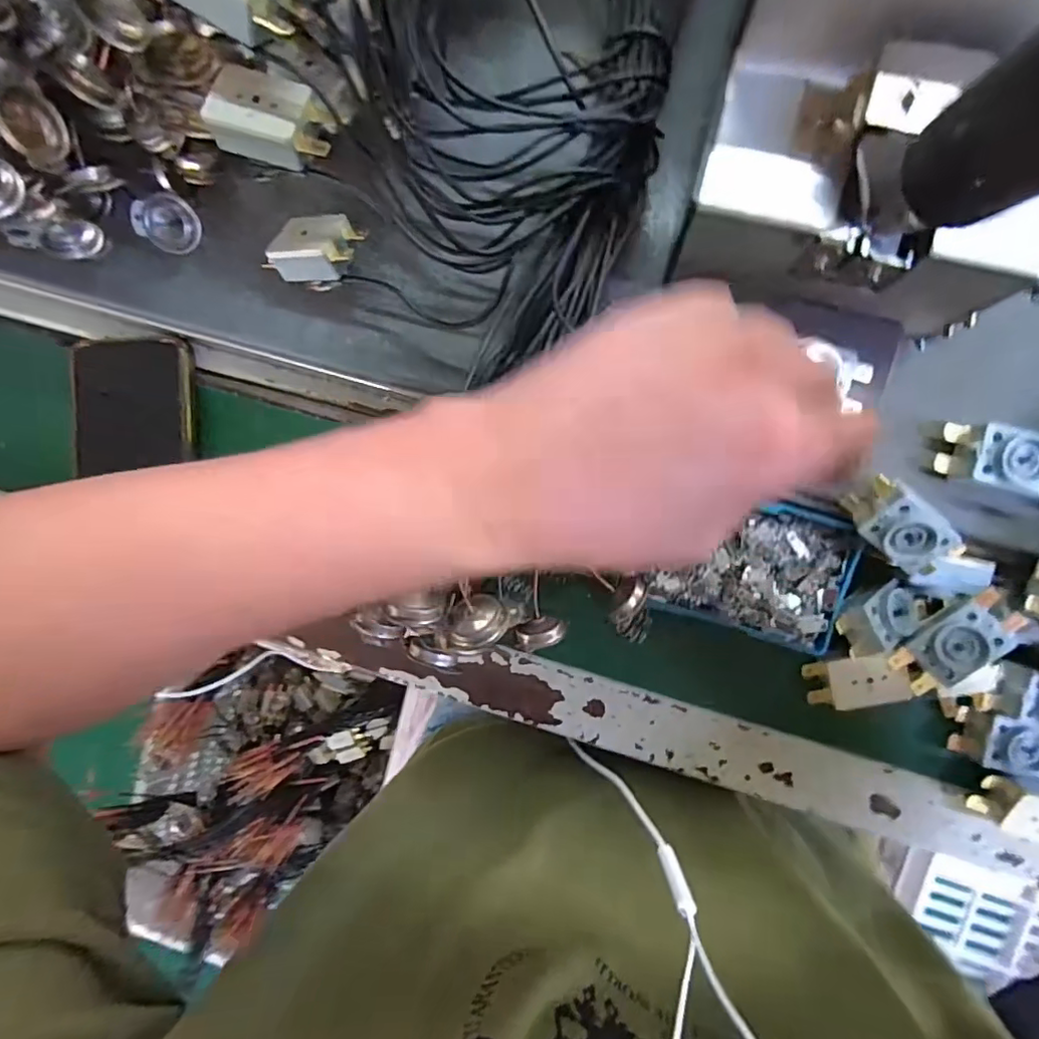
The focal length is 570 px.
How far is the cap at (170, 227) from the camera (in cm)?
30.1
